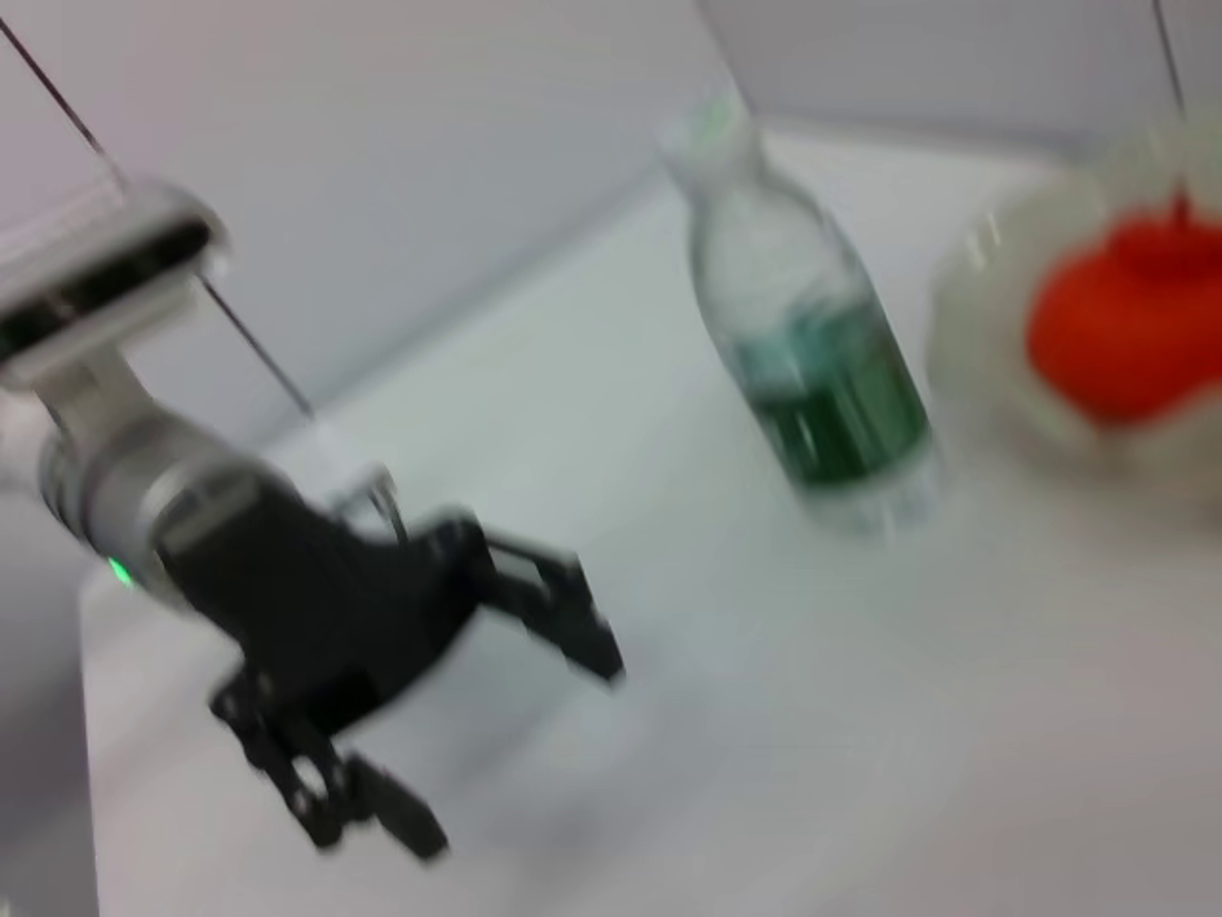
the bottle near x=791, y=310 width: 5.8 cm
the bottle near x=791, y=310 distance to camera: 39.3 cm
